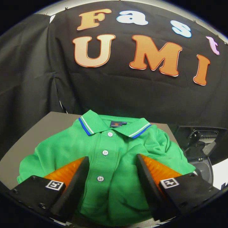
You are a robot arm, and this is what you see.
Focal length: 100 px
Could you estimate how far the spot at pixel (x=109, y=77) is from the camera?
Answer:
approx. 69.1 centimetres
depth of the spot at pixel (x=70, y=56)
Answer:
approx. 61.1 centimetres
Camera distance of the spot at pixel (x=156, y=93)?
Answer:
approx. 71.1 centimetres
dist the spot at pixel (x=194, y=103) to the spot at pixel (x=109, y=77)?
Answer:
approx. 77.6 centimetres
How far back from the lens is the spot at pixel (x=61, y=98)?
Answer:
approx. 80.7 centimetres
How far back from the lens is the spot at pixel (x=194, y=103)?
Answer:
approx. 69.0 centimetres
